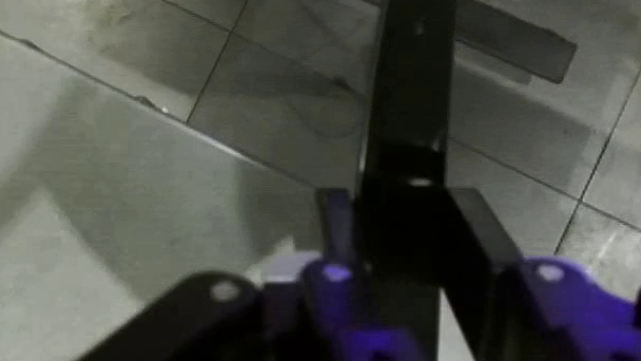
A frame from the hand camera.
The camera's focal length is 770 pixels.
the handle located at (415, 90) camera depth (cm)	16.1
z offset the surface at (321, 117) from the surface at (118, 112) (cm)	92.7
the surface at (222, 83) vs the surface at (267, 339) farther	surface at (222, 83)
the surface at (105, 163) observed depth (cm)	30.1
